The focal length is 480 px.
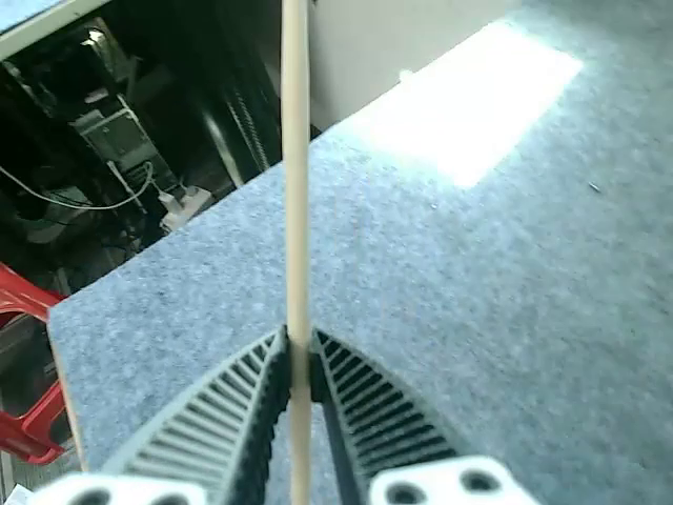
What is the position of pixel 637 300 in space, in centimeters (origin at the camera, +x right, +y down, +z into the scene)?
(16.1, 2.7, 25.1)

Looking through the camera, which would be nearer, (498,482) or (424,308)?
(498,482)

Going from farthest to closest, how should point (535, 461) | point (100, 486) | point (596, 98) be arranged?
point (596, 98) > point (535, 461) > point (100, 486)

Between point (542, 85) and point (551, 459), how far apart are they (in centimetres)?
25.8

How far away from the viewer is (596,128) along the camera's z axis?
32.2cm

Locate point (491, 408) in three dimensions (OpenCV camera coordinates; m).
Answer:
(0.078, 0.077, 0.232)

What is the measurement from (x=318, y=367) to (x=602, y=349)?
18.6cm

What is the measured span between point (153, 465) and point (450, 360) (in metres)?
0.190

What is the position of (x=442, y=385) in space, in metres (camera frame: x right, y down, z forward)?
(0.057, 0.068, 0.240)

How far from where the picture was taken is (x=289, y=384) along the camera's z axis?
12.3cm

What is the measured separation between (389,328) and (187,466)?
190 millimetres

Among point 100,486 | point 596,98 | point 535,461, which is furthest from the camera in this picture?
point 596,98

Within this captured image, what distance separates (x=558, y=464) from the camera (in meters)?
0.219

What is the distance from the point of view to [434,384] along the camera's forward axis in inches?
9.51

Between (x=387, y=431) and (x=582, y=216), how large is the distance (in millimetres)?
245

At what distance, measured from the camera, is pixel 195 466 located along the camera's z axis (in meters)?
0.080

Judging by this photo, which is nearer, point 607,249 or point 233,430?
point 233,430

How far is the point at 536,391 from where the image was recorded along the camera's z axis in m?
0.234

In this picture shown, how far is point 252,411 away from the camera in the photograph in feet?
0.305

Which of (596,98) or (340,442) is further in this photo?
(596,98)

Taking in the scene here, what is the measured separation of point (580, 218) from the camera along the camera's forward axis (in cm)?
28.3

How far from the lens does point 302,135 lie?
11.6 centimetres

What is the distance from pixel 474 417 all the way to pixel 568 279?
9.2 cm
